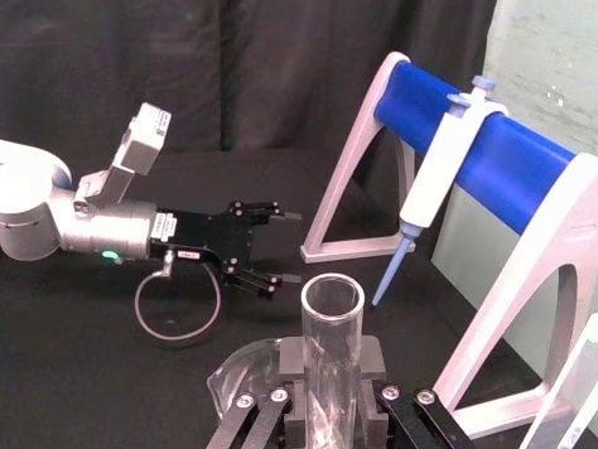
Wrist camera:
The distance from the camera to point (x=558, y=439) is 39.1 centimetres.
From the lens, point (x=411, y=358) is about 54.3 centimetres away.
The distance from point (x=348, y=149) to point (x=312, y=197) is 22.5 centimetres.
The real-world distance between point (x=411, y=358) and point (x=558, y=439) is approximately 17.2 centimetres.
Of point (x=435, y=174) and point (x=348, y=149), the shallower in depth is point (x=435, y=174).
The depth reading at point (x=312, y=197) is 81.7 centimetres.
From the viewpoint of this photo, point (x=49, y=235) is 46.2 centimetres away.
